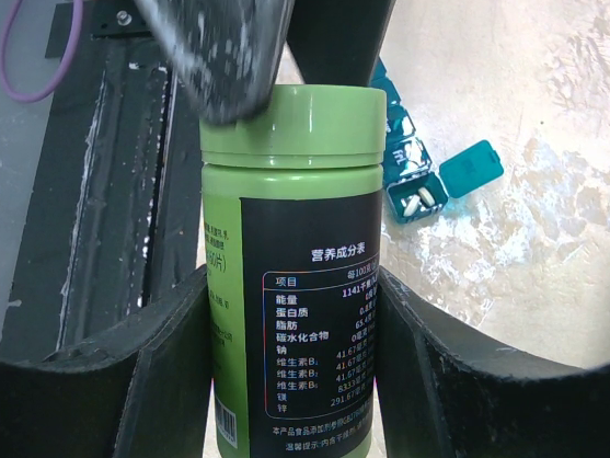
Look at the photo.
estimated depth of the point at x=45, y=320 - 32.9 centimeters
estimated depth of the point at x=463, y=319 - 30.2 centimeters
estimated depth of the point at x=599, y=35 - 35.2 centimeters
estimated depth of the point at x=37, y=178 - 36.7 centimeters
